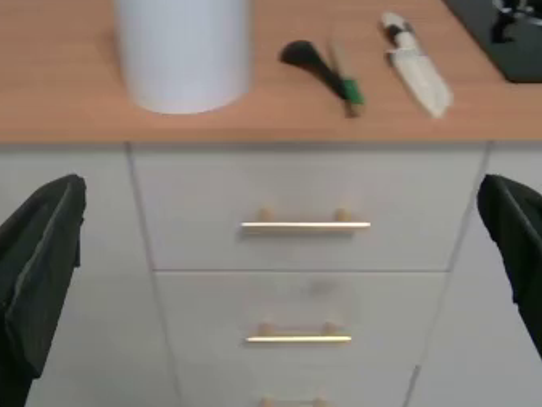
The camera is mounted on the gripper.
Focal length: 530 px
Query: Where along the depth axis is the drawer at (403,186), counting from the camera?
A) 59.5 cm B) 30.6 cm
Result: A) 59.5 cm
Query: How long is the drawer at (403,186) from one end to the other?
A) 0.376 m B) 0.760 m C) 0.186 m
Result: A) 0.376 m
